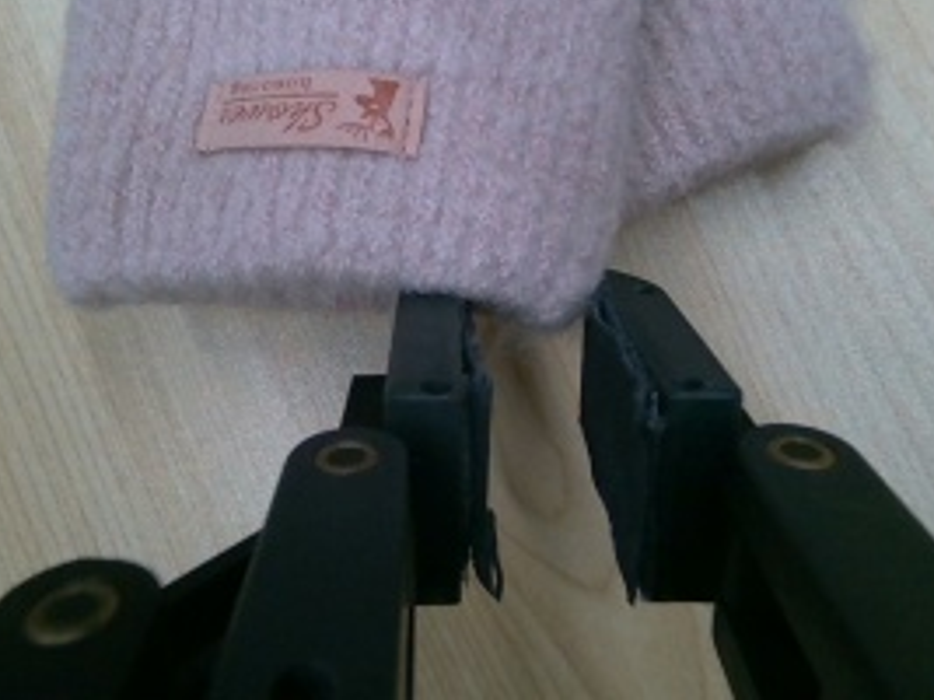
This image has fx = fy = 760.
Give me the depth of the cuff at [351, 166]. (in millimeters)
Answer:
97 millimeters
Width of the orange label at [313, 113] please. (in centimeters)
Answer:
1.0 centimeters
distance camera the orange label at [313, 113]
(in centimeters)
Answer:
9.8 centimeters
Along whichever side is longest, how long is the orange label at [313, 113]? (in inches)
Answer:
1.2 inches
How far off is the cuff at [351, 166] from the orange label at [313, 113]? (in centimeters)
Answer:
0.9 centimeters
